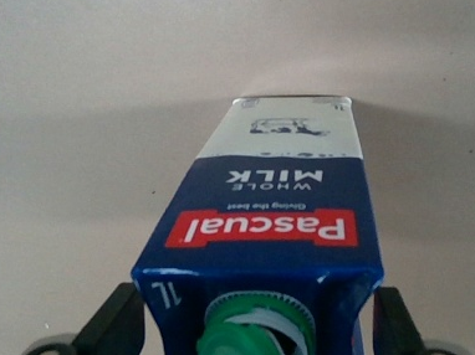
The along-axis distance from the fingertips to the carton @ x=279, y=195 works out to 0.3 in.
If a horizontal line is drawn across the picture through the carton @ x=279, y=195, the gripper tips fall below it.
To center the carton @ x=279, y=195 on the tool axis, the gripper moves 0.3 in right and 1.6 in up.
